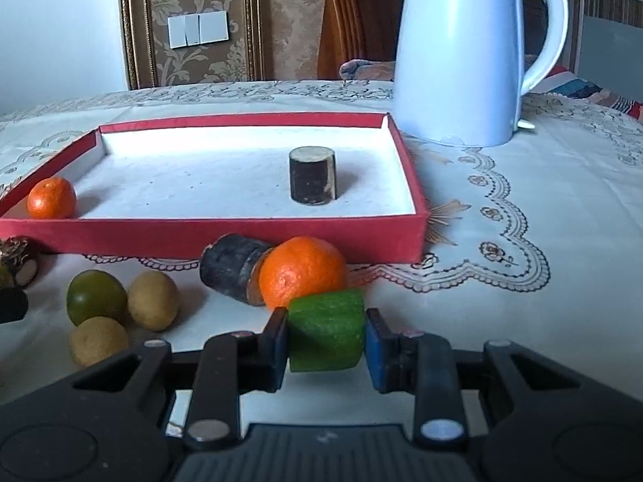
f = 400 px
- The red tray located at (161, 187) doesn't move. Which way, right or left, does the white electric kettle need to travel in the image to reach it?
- Left.
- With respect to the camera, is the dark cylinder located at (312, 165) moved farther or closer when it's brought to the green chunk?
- Closer.
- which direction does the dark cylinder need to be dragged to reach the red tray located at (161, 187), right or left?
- Left.
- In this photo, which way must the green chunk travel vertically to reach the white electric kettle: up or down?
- Up.
